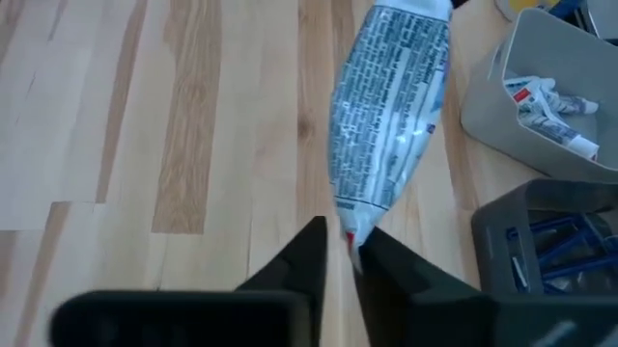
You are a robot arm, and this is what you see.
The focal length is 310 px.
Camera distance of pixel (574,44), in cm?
36.6 centimeters
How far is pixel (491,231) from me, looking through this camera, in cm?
30.9 centimeters
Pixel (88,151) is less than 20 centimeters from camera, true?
no
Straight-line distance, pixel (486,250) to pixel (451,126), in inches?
5.9 inches
